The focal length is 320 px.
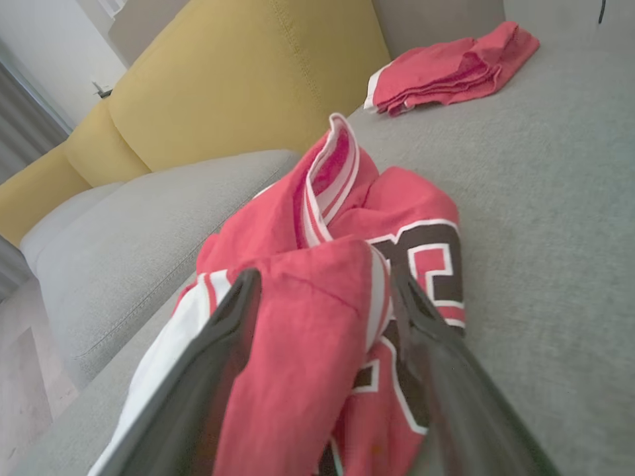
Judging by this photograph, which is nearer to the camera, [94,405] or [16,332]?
[94,405]

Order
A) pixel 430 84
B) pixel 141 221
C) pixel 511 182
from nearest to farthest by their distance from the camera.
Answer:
pixel 511 182, pixel 430 84, pixel 141 221

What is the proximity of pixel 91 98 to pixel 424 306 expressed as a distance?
261.3 centimetres

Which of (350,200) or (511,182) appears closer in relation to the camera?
(350,200)

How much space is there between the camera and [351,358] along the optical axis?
0.109m

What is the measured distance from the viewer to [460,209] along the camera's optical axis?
0.211 m

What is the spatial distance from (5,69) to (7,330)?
2.198m

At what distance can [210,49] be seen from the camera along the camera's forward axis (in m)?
0.723

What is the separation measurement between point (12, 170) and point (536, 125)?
369.7cm

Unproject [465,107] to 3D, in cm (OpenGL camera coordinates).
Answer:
(14.9, 13.2, -32.7)

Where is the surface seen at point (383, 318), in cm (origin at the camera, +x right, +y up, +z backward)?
(2.7, -3.3, -13.0)

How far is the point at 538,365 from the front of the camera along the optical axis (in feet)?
0.412

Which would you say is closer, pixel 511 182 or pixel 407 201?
pixel 407 201

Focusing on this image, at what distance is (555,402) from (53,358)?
1.720 meters

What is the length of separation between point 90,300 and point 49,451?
1.076ft

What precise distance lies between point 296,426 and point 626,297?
0.483 feet

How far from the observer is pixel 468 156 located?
0.835ft

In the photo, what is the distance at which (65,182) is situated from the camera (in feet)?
7.332

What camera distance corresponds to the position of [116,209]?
0.932 metres

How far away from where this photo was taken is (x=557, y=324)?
13.4 cm

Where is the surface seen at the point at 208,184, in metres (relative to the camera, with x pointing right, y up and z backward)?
(-0.224, 0.110, -0.671)

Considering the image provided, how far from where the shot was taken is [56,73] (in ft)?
6.903

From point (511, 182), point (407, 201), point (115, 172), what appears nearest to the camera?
point (407, 201)
